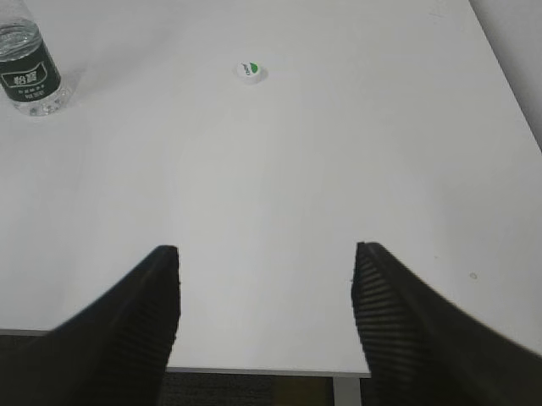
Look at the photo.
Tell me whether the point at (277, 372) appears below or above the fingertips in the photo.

Below

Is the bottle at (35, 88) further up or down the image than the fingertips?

Up

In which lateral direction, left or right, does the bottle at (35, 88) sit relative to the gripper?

Left

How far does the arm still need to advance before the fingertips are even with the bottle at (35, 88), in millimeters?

332 millimeters

